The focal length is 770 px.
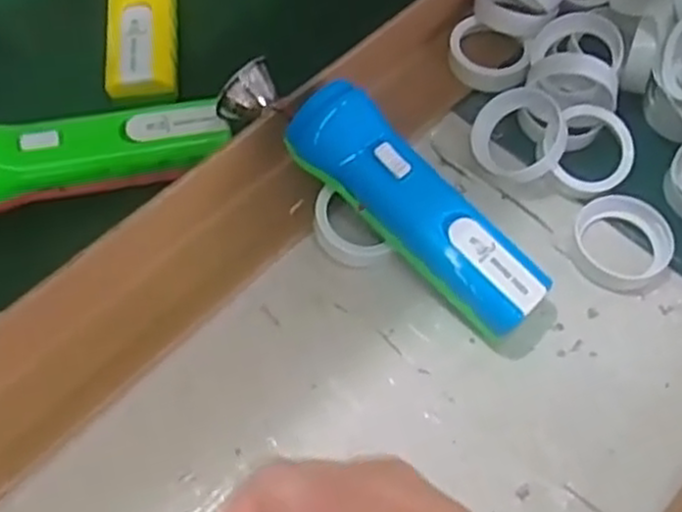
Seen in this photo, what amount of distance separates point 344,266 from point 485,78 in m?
0.150

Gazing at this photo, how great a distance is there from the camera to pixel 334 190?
0.420 meters

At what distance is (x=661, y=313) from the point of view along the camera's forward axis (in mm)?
413

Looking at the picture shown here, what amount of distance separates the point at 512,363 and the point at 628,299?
0.075 meters

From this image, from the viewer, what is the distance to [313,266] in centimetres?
42.6

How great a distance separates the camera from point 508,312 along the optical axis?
38.2cm

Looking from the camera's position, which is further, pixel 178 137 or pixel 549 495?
pixel 178 137

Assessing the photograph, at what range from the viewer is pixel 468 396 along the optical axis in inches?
15.40

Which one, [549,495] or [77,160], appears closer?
[549,495]

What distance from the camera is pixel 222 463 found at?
377mm

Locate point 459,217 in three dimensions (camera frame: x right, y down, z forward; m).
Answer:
(0.061, -0.020, 0.395)

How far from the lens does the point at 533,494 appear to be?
1.210 ft

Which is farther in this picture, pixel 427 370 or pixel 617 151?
pixel 617 151

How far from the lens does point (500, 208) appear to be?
448 millimetres

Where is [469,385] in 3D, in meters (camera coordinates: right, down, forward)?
(0.066, 0.067, 0.394)

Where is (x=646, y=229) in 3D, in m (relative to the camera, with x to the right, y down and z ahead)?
(0.174, -0.015, 0.432)

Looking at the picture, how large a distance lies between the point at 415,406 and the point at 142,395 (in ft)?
0.450

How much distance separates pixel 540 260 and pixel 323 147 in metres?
0.139

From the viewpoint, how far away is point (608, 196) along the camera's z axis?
0.431 m

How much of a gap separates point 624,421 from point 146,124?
12.11 inches

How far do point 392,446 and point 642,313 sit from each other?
15.5cm
